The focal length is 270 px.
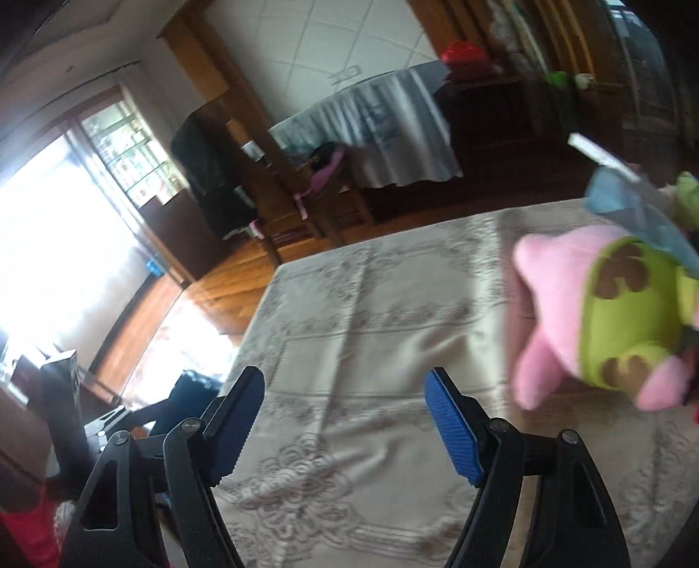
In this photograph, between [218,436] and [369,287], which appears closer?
[218,436]

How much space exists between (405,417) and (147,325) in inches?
121.02

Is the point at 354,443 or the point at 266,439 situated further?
the point at 266,439

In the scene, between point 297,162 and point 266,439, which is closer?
point 266,439

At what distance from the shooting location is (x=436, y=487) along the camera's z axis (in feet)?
0.63

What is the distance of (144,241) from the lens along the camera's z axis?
2.11 meters

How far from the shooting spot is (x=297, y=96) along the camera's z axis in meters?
1.75

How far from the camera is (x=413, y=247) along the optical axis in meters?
0.44

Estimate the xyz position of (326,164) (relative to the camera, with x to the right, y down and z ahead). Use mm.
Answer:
(-81, -601, 1099)

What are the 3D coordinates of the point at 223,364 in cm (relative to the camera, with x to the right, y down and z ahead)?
(-62.3, 33.6, 126.7)

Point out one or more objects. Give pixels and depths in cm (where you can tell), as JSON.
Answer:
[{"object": "worktop", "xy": [371, 350], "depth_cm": 33.8}, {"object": "pink plush", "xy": [576, 315]}]

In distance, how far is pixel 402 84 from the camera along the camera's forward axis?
0.82 m

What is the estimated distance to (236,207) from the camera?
3.366ft

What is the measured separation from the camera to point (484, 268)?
1.074ft

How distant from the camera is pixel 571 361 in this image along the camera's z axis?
0.15m

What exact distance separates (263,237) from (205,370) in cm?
79.7

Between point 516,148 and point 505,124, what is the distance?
31.7cm

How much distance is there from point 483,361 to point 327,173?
103.8 centimetres
